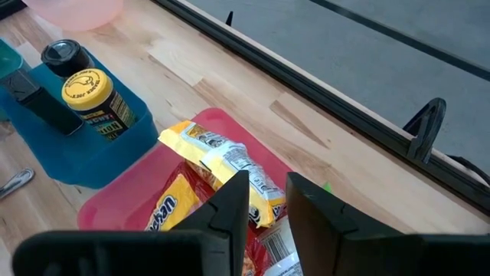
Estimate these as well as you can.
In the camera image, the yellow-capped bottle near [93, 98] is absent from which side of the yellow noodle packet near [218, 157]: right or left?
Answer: Right
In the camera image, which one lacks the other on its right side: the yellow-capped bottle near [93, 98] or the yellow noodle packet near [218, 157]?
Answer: The yellow noodle packet
